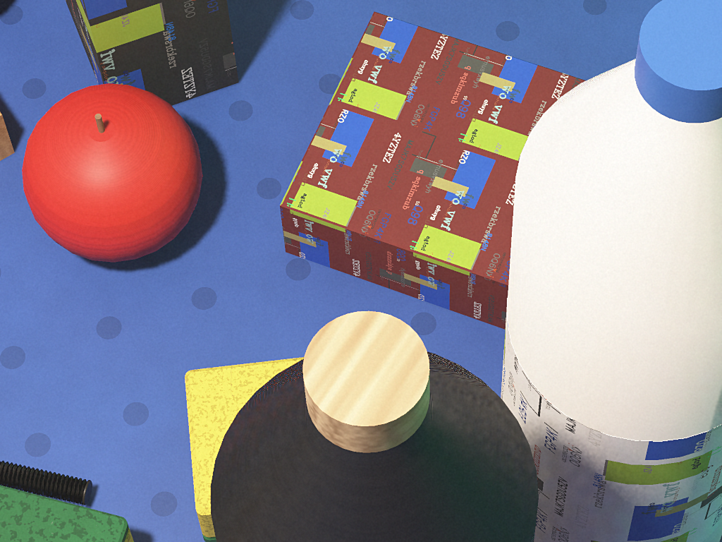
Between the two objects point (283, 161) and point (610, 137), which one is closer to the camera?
point (610, 137)

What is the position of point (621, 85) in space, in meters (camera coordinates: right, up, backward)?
(0.070, 0.049, -0.590)

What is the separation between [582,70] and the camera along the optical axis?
3.034 feet

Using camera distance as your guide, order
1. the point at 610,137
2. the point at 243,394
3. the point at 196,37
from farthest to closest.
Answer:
the point at 196,37, the point at 243,394, the point at 610,137

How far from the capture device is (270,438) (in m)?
0.56

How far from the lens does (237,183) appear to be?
905 mm

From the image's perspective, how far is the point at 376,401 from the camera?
0.52 m

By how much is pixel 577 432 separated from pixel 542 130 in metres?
0.11

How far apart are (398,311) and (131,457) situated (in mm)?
120

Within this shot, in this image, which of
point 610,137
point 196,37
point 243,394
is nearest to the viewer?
point 610,137

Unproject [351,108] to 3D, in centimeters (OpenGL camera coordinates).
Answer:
(-0.4, 6.4, -87.3)

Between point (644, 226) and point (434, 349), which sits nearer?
point (644, 226)

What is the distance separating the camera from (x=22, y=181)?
2.979 ft

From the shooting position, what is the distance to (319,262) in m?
0.88

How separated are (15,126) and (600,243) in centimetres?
38.4

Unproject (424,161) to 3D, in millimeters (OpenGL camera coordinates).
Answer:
(25, 42, -861)

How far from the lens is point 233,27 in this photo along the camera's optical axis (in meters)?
0.94

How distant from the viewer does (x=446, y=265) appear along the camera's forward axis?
0.84 meters

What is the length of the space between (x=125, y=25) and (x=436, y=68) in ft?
0.41

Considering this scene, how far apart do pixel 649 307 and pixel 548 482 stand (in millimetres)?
146

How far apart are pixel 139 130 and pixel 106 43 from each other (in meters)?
0.04

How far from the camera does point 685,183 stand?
1.914ft
